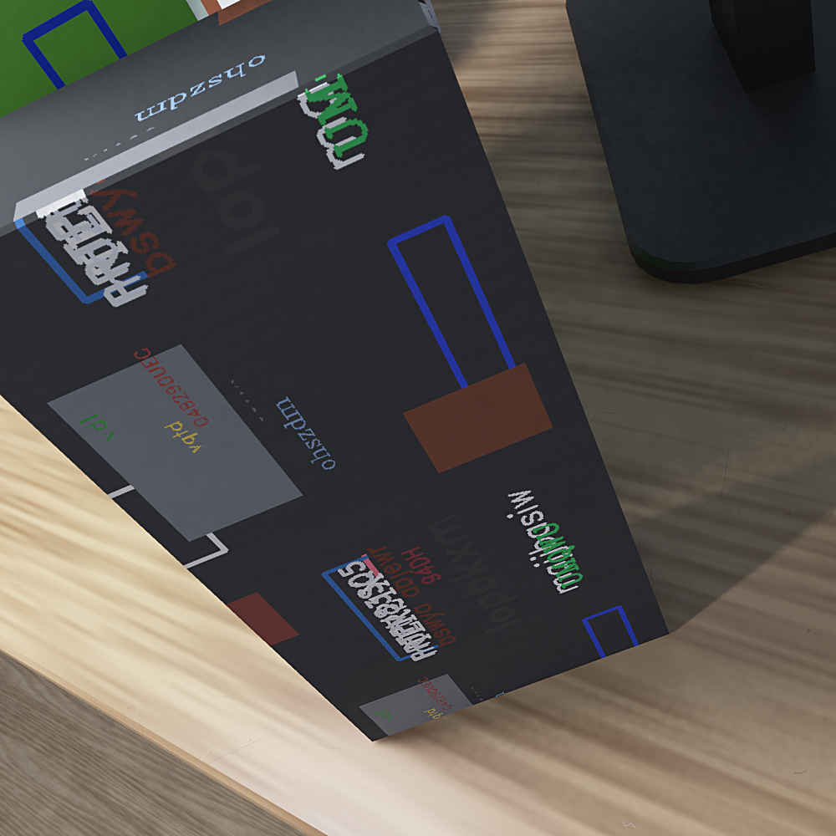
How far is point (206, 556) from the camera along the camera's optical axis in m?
0.191

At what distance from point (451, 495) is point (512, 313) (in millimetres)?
46

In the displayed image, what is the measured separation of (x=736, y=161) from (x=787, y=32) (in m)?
0.050

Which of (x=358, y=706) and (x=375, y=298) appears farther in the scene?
(x=358, y=706)

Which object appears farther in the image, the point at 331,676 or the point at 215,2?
the point at 215,2

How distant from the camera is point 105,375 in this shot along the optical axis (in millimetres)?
154

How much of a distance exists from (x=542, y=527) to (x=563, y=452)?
24 mm

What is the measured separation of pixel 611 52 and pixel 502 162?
0.066 m

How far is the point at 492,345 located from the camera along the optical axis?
0.165 m

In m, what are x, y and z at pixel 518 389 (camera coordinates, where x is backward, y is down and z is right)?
(-0.174, -0.005, 0.018)

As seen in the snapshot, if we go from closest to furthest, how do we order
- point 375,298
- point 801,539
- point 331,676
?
point 375,298 < point 331,676 < point 801,539

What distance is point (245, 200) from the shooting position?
13.6 centimetres

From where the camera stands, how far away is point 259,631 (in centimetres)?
21.3

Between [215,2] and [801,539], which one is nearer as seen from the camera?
[801,539]

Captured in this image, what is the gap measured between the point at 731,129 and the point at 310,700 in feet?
0.805

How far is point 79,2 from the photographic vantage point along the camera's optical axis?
0.161 m

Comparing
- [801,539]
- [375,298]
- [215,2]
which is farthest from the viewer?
[215,2]

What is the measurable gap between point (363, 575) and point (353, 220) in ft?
0.294

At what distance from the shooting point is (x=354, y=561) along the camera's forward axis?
20.2 centimetres

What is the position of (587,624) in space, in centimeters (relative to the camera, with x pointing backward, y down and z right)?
(-23.8, 5.1, 4.2)

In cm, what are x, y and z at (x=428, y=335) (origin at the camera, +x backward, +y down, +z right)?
(-16.1, -1.4, 0.2)

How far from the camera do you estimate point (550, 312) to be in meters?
0.338

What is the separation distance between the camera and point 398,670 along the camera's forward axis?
9.32 inches
